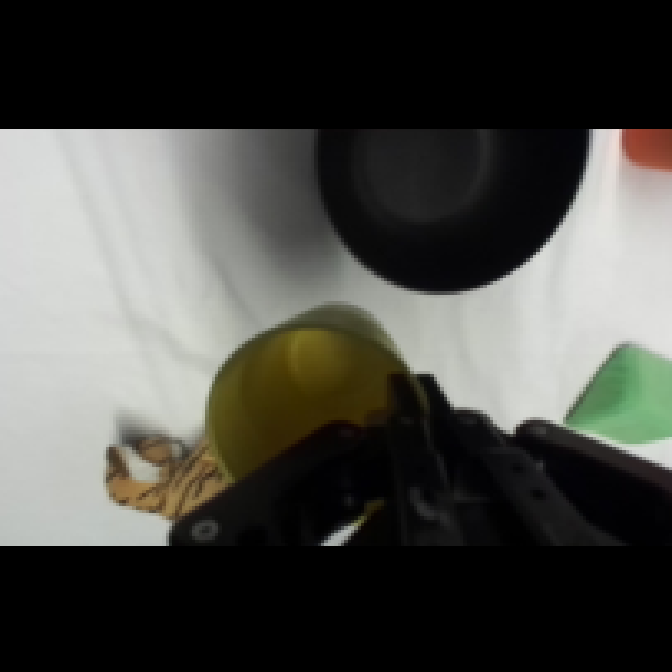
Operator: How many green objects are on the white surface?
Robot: There is one green object.
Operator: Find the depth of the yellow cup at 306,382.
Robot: around 0.203 m
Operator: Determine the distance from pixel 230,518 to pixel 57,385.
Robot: around 0.321 m
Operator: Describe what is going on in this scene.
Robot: A black gripper is at a translucent yellow cup above a white cloth surface. A round black bowl, a green block-like object, a tiger-striped toy and part of an orange-red object are also in view.
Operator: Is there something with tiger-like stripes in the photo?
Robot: Yes, an orange-tan object with dark stripes is at the lower left.
